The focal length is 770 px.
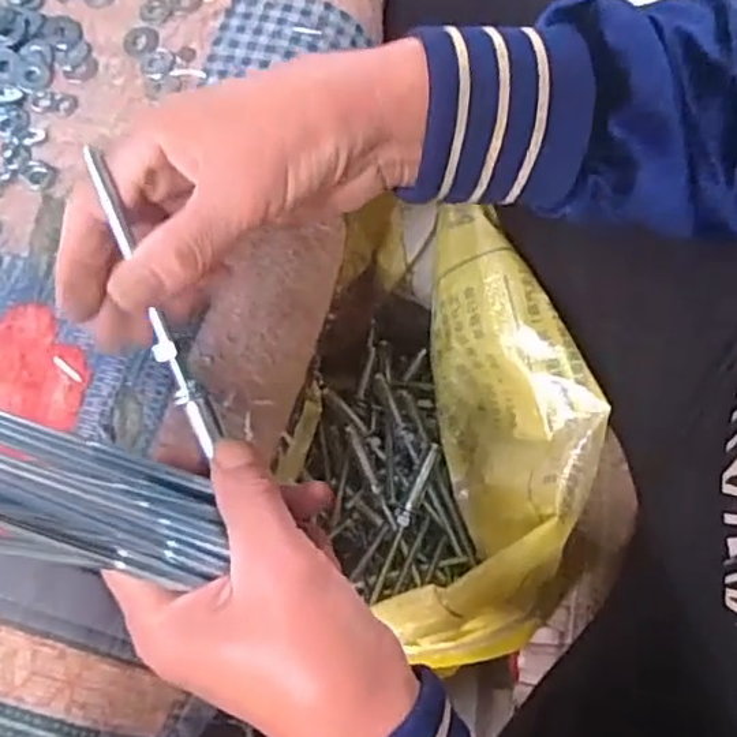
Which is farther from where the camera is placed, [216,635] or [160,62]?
[160,62]

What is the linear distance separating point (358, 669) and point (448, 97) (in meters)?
0.203

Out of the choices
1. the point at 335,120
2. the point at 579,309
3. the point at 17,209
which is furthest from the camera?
the point at 579,309

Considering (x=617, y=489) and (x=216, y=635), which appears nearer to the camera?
(x=216, y=635)

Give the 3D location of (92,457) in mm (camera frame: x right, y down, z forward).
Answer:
(-96, 31, 268)

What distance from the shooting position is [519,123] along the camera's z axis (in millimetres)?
291

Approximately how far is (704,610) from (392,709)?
235mm

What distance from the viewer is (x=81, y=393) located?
1.103 ft

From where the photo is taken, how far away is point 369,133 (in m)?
0.274

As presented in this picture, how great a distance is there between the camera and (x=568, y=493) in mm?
390

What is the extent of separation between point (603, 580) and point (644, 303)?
0.562 ft

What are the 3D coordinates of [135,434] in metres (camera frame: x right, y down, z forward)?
(-0.099, 0.028, 0.328)

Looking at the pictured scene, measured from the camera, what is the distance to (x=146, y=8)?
0.425m

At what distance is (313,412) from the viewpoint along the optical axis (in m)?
0.499

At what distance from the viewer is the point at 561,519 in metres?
0.380

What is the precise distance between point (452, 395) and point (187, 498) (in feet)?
0.830

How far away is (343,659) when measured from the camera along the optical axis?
241 millimetres

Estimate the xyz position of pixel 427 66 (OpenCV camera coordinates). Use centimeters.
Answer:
(2.2, -11.0, 28.2)

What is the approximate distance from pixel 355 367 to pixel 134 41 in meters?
0.298

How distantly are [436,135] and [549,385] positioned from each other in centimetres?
20.5

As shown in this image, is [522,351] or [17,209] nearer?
[17,209]

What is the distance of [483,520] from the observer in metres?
0.450

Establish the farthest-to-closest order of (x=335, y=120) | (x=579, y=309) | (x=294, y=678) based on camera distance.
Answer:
(x=579, y=309), (x=335, y=120), (x=294, y=678)
